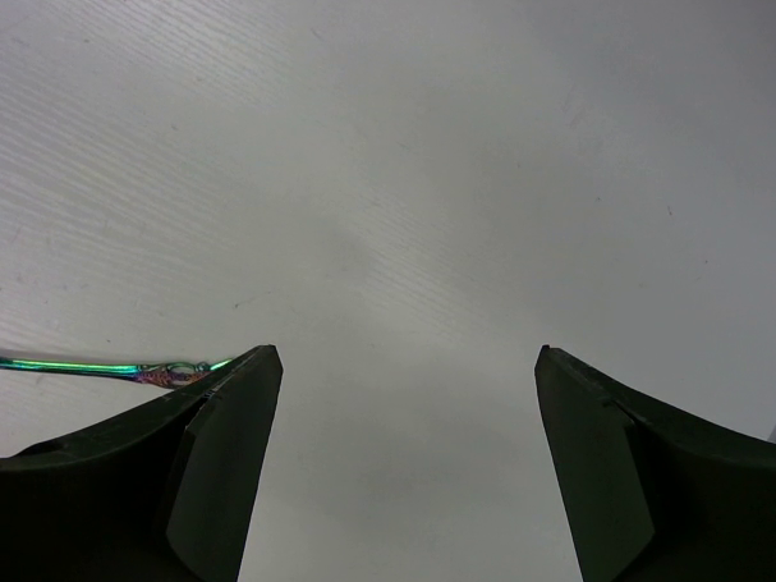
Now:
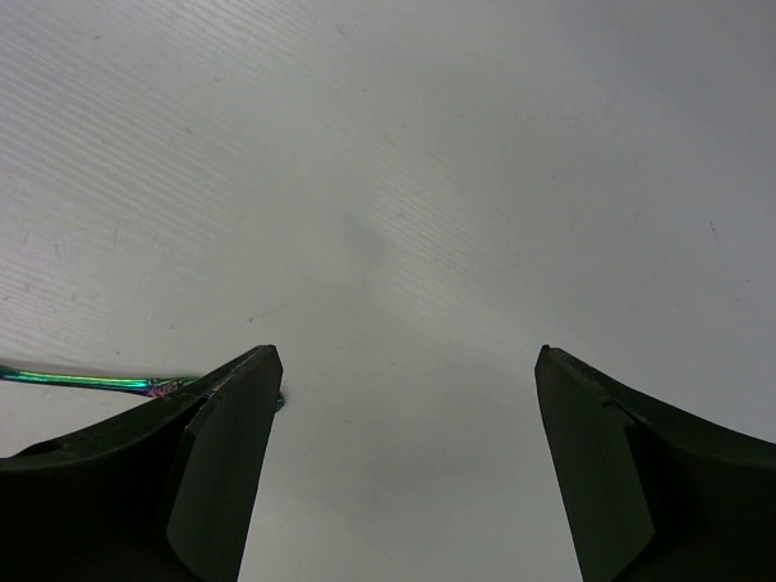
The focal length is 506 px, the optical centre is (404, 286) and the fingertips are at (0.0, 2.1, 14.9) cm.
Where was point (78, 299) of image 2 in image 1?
[69, 289]
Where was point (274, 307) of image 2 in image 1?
[259, 294]
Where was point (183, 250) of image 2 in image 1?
[170, 240]
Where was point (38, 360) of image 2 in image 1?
[30, 349]
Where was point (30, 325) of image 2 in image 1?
[22, 315]
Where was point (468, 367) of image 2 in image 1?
[456, 364]
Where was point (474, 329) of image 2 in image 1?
[460, 327]
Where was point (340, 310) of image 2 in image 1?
[325, 297]
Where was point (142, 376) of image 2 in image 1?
[132, 363]
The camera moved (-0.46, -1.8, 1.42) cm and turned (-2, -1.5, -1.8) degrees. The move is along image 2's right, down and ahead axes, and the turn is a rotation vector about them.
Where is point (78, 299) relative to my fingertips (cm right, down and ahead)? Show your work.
Same point in image 1: (69, 289)
Lens distortion: small
Corrected for the turn = (69, 289) rotated by (2, 1.5, 1.8) degrees = (88, 261)
Parallax in y = 261 - 299 = -38 px
Pixels from centre = 261 - 286 = -25 px
Depth = (focal length * move down - pixels from centre * move ahead) / parallax = (506 * (-1.8) - (-25) * 1.42) / (-38) = (-910.8 - (-35.5)) / (-38) = -875.3 / (-38) = 23.0 cm
Right of the camera: about -15.0 cm
Down from the camera: about 0.6 cm
Offset = (right, down, depth) - fingertips = (-15.0, 0.6, 23.0) - (0.0, 2.1, 14.9) = (-15.0, -1.5, 8.1) cm
Between the fingers? no
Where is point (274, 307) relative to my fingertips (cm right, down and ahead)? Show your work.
Same point in image 1: (259, 294)
Lens distortion: small
Corrected for the turn = (259, 294) rotated by (2, 1.5, 1.8) degrees = (273, 272)
Parallax in y = 272 - 307 = -35 px
Pixels from centre = 272 - 286 = -14 px
Depth = (focal length * move down - pixels from centre * move ahead) / parallax = (506 * (-1.8) - (-14) * 1.42) / (-35) = (-910.8 - (-19.88)) / (-35) = -890.92 / (-35) = 25.5 cm
Right of the camera = (x - centre x) * depth / focal length = (274 - 404) * 25.5 / 506 = -6.6 cm
Down from the camera = (y - centre y) * depth / focal length = (307 - 286) * 25.5 / 506 = 1.1 cm
Offset = (right, down, depth) - fingertips = (-6.6, 1.1, 25.5) - (0.0, 2.1, 14.9) = (-6.6, -1.0, 10.6) cm
Between the fingers? no
